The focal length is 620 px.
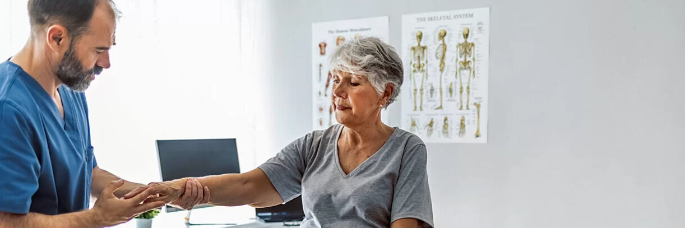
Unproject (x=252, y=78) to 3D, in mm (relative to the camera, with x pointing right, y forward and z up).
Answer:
(-567, 3904, 222)

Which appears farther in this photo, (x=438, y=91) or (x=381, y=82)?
(x=438, y=91)

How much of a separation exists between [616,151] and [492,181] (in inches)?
24.1

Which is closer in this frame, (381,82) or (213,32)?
(381,82)

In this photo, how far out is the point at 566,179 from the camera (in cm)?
310

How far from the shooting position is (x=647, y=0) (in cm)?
292

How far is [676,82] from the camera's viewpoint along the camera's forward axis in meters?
2.88

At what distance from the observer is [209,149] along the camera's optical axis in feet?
10.2

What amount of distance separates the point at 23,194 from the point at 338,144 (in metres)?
0.86

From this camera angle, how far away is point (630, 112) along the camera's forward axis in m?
2.96

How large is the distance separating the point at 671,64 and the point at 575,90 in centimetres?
42

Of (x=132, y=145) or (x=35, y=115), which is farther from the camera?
(x=132, y=145)

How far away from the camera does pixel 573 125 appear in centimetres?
308

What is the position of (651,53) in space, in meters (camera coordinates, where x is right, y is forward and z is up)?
(1.42, 2.92, 0.28)

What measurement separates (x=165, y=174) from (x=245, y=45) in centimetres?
121

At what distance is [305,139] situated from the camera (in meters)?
1.92

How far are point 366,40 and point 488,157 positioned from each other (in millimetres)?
1717

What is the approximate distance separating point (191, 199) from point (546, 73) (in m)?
2.00

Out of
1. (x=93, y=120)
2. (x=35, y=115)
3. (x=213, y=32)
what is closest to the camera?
(x=35, y=115)

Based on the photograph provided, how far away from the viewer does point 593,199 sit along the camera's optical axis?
10.0ft

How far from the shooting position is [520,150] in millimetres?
3192

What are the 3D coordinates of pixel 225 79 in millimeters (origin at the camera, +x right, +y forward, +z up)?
(-709, 3741, 207)

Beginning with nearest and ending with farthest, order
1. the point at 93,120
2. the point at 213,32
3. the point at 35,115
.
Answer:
the point at 35,115 → the point at 93,120 → the point at 213,32
